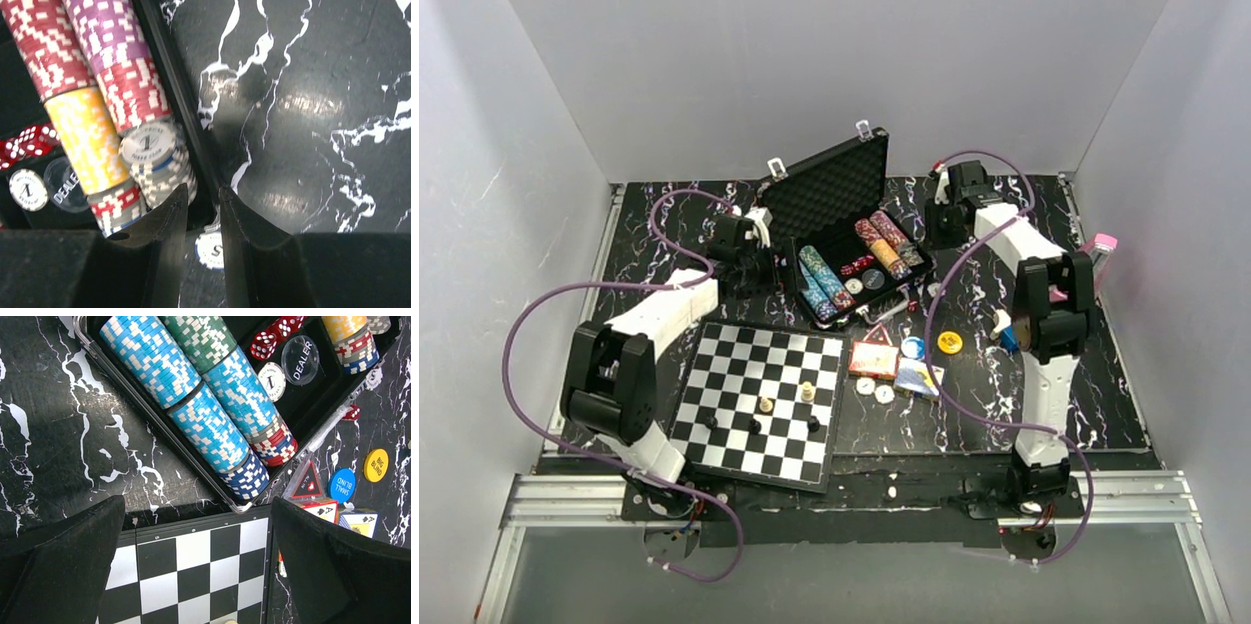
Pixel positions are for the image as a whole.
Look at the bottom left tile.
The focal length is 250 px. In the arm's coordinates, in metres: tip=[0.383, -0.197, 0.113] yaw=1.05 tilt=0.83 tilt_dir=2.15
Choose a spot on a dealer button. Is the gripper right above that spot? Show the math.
Dealer button: at (300, 359)
Spot straight below the gripper: (152, 476)
Gap right in the image ≈ 0.157 m
Gap up in the image ≈ 0.119 m
Image right, in the arm's axes = (cos(yaw), sin(yaw)) = (cos(1.05), sin(1.05)) = (0.498, 0.867)
Image up, in the arm's axes = (-sin(yaw), cos(yaw)) = (-0.867, 0.498)
Move = gap right · image right + gap up · image up = 0.157 · (0.498, 0.867) + 0.119 · (-0.867, 0.498) = (-0.025, 0.195) m
New position = tip + move = (0.383, -0.197) + (-0.025, 0.195) = (0.358, -0.002) m
Length of the move = √((-0.025)² + 0.195²) = 0.197 m
Lined up (within 0.02 m)? 0.197 ≥ 0.02, so no
